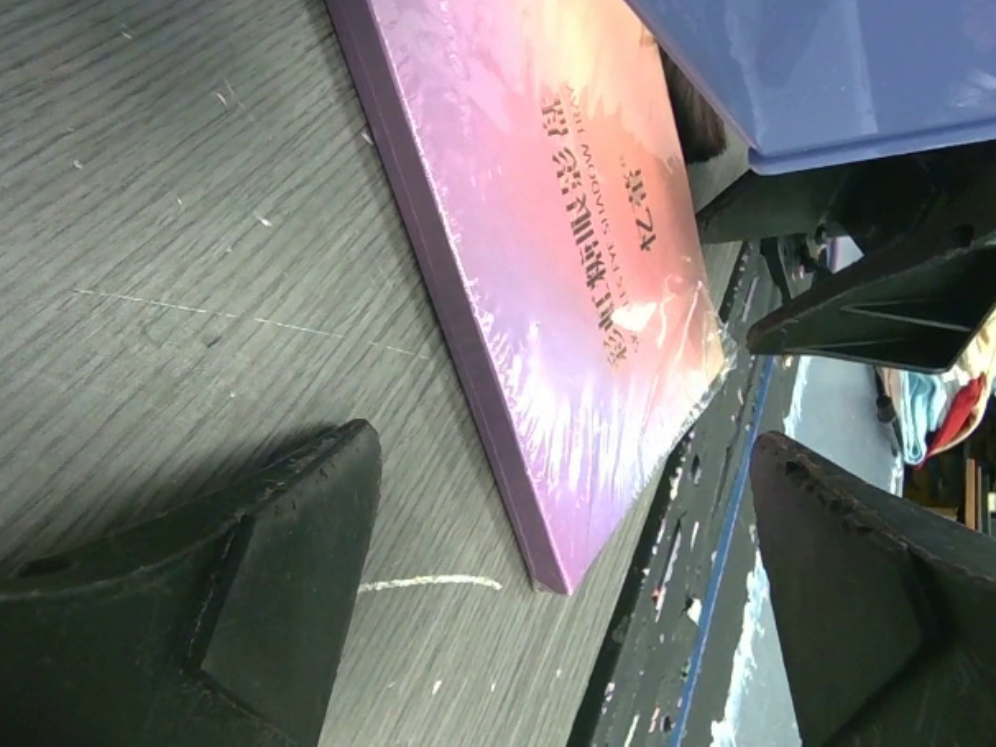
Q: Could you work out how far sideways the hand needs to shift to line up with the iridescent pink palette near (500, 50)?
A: From here, 1.5 cm to the left.
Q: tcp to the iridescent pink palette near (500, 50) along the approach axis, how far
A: Still 9.4 cm.
